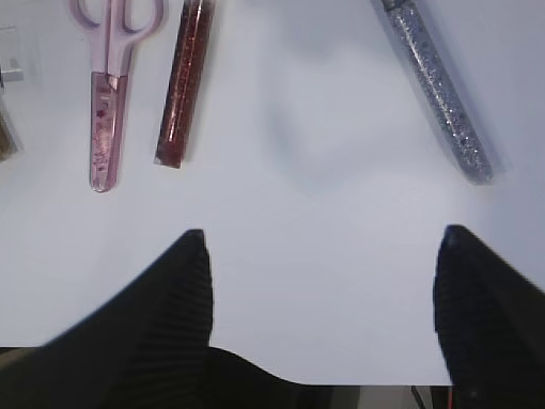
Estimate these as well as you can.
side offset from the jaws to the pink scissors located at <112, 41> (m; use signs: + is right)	-0.107
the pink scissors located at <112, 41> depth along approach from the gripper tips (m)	0.181
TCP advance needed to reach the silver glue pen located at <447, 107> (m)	0.134
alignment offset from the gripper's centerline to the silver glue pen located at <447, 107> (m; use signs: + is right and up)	0.064, -0.020
